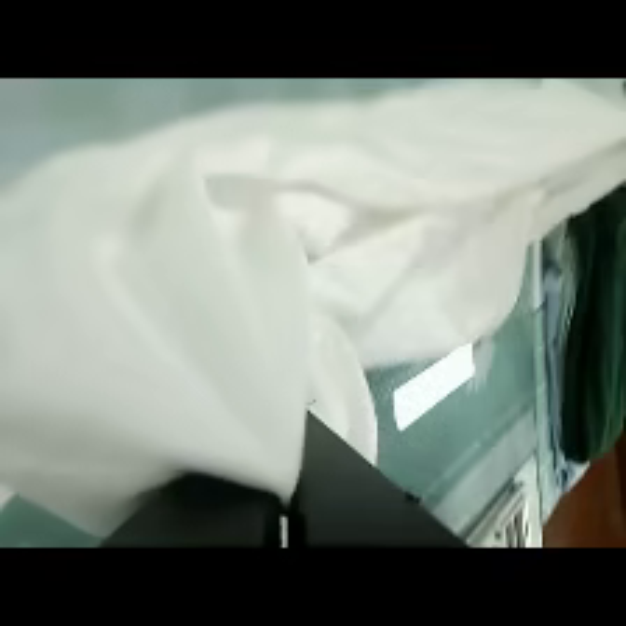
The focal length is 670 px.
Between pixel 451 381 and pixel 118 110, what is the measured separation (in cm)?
43.6

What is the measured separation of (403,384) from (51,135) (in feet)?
1.209

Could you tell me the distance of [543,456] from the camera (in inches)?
33.96

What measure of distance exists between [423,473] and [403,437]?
0.051 m

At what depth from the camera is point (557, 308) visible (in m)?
0.849

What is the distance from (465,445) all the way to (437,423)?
0.235ft

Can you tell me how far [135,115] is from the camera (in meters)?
0.307

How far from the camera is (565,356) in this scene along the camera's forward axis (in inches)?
34.82

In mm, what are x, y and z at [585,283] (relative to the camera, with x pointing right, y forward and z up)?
(368, 840, 50)

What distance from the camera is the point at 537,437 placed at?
33.35 inches

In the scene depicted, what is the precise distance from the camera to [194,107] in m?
0.337

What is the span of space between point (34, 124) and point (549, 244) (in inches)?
26.97

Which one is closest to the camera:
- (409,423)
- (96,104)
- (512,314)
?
(96,104)

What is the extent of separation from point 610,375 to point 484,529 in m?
0.298

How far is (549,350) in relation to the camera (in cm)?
86.1

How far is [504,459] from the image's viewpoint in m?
0.753

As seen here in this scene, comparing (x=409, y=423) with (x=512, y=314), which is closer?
(x=409, y=423)

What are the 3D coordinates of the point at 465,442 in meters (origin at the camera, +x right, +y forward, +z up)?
(0.173, 0.667, -0.119)

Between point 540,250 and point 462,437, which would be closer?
point 462,437

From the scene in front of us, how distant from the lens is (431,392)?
0.604 meters

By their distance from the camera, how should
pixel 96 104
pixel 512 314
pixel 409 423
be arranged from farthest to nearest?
pixel 512 314
pixel 409 423
pixel 96 104

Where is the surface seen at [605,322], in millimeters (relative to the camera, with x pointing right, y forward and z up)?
(392, 839, 1)

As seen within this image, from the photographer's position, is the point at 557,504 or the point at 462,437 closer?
the point at 462,437
